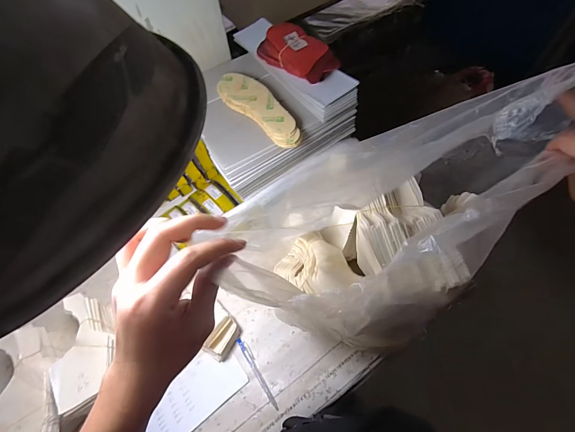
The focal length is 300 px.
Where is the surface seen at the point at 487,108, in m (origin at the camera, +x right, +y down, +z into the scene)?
(0.223, -0.120, 0.336)

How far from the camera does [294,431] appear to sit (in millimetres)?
422

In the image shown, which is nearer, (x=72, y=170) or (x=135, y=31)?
(x=72, y=170)

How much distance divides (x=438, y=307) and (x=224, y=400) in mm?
418

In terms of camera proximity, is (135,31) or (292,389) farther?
(292,389)

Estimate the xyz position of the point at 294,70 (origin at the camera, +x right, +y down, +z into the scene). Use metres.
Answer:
(0.013, -0.298, 0.621)

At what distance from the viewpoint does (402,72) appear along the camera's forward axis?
1.580 m

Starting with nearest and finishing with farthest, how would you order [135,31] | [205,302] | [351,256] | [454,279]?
[135,31]
[205,302]
[454,279]
[351,256]

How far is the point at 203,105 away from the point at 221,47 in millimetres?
638

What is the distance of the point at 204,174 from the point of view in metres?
0.771

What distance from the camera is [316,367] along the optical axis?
1.850ft

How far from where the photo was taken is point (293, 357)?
0.579m

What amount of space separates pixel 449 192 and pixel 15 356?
0.786 m

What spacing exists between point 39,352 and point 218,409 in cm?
33.4

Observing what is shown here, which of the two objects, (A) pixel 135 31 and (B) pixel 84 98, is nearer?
(B) pixel 84 98

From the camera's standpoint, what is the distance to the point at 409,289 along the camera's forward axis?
1.159 ft

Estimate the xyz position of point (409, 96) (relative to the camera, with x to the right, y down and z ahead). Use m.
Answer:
(0.662, -0.646, 1.637)

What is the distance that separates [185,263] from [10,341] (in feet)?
1.702

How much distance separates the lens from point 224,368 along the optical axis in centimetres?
57.8

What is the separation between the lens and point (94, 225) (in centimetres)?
13.8

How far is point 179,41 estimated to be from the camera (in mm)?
662

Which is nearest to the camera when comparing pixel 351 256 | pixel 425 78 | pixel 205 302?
pixel 205 302

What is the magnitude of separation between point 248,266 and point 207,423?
1.461 feet
